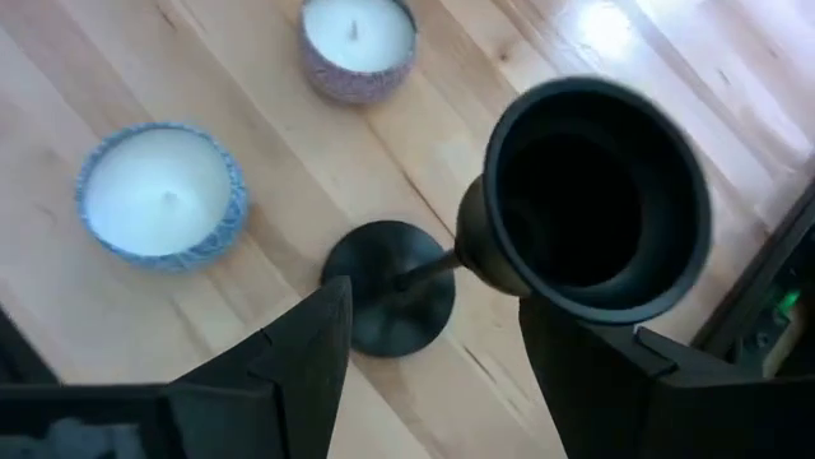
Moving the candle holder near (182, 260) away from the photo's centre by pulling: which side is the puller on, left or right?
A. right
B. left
B. left

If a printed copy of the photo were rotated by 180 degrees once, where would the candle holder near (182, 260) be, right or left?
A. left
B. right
B. right

